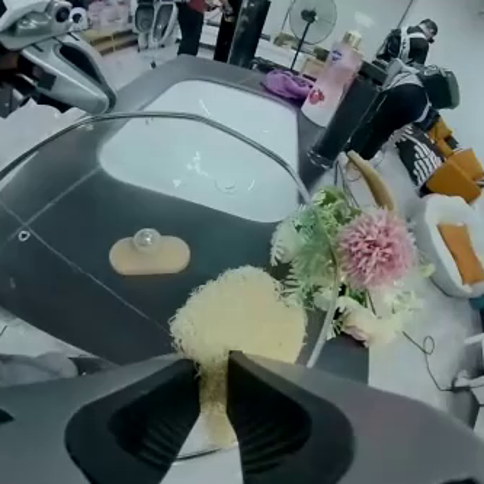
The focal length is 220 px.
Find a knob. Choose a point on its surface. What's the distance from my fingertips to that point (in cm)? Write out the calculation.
Where the fingertips would meet: pixel (206, 349), depth ≈ 10.7 cm
Knob: pixel (146, 255), depth ≈ 20.1 cm
Forward = object depth - fingertip depth = 20.1 - 10.7 = 9.4 cm
Right of the fingertips ≈ -6.3 cm
Down from the fingertips ≈ -4.5 cm
Distance = √(forward² + right² + down²) = √(9.4² + (-6.3)² + (-4.5)²) = 12.2 cm
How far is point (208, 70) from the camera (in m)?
0.516
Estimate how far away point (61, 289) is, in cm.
17.2
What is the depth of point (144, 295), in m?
0.186
